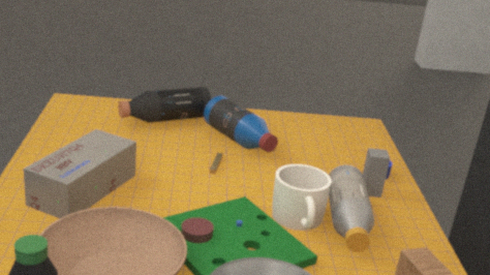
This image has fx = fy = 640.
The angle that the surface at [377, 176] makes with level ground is 90 degrees.
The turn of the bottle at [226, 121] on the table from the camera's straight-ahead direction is 41 degrees.
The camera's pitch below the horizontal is 25 degrees.
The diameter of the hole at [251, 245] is 2.2 cm.
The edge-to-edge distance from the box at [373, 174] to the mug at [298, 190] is 9.3 cm.
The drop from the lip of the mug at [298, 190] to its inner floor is 6.1 cm.
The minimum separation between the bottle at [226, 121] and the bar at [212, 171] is 3.9 cm.
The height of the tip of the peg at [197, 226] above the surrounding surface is 1.2 cm.
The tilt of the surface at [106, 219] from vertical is 32 degrees.
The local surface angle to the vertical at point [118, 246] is 56 degrees.
